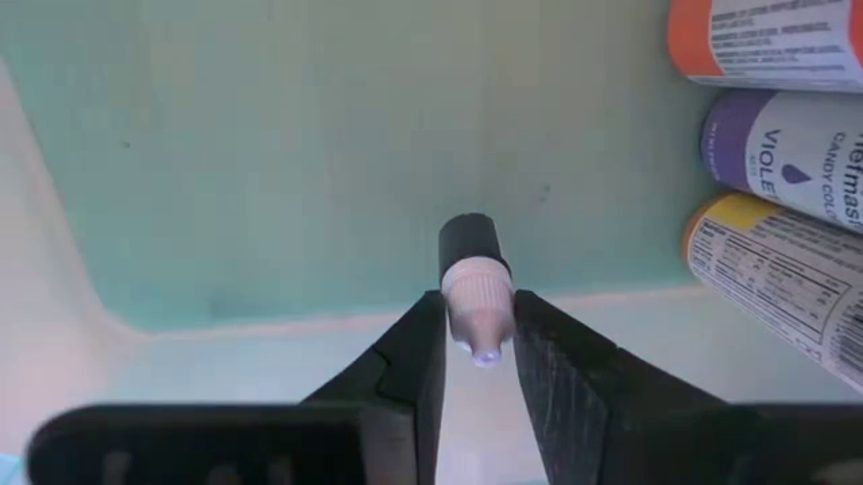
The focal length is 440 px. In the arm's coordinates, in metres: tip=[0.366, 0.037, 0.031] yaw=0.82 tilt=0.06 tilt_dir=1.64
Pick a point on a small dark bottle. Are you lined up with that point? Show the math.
Small dark bottle: pixel (471, 275)
Where the gripper would land: (472, 316)
Offset right in the picture: about -0.001 m
Offset up in the picture: about 0.011 m
Picture right, in the arm's axes = (cos(yaw), sin(yaw)) = (cos(0.82), sin(0.82)) = (0.682, 0.731)
Picture up, in the arm's axes = (-sin(yaw), cos(yaw)) = (-0.731, 0.682)
Move = offset right * picture right + offset up * picture up = -0.001 * (0.682, 0.731) + 0.011 * (-0.731, 0.682) = (-0.009, 0.007) m
New position = tip + move = (0.366, 0.037) + (-0.009, 0.007) = (0.357, 0.044) m
Distance to move = sqrt((-0.009)^2 + 0.007^2) = 0.011 m
Lined up (within 0.02 m)? 0.011 < 0.02, so yes
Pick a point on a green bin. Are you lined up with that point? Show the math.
Green bin: pixel (270, 160)
Where the gripper would land: (472, 316)
Offset right in the picture: about -0.058 m
Offset up in the picture: about 0.032 m
Picture right, in the arm's axes = (cos(yaw), sin(yaw)) = (cos(0.82), sin(0.82)) = (0.682, 0.731)
Picture up, in the arm's axes = (-sin(yaw), cos(yaw)) = (-0.731, 0.682)
Move = offset right * picture right + offset up * picture up = -0.058 * (0.682, 0.731) + 0.032 * (-0.731, 0.682) = (-0.063, -0.021) m
New position = tip + move = (0.366, 0.037) + (-0.063, -0.021) = (0.303, 0.016) m
Distance to move = sqrt((-0.063)^2 + (-0.021)^2) = 0.066 m
Lined up (within 0.02 m)? 0.066 >= 0.02, so no
